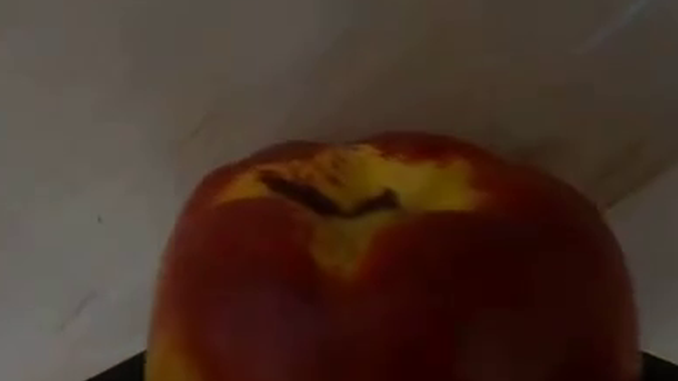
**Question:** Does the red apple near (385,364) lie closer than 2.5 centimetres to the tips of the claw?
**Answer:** no

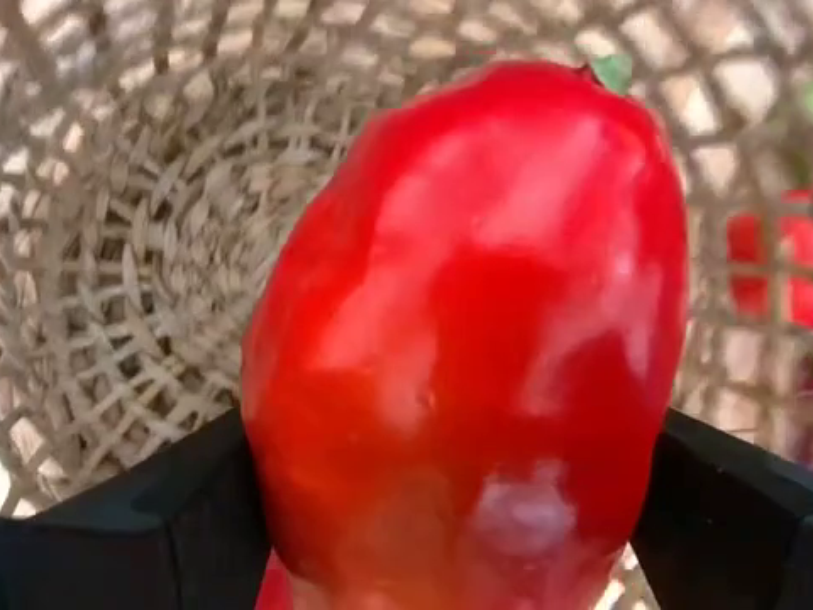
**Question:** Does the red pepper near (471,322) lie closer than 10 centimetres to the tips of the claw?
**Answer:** yes

